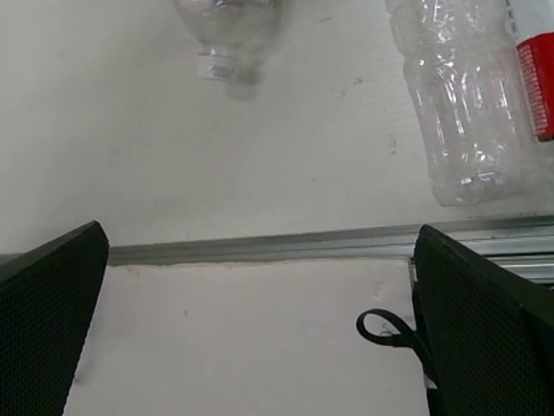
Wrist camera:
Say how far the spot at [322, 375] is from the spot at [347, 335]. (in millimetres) Approx. 43 millimetres.
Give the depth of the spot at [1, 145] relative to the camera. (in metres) Approx. 0.60 metres.
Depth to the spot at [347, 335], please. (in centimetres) Approx. 40 centimetres.
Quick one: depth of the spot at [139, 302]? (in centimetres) Approx. 52 centimetres.
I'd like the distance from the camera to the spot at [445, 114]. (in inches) Approx. 13 inches.
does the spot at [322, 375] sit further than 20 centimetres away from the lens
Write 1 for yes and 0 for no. 1
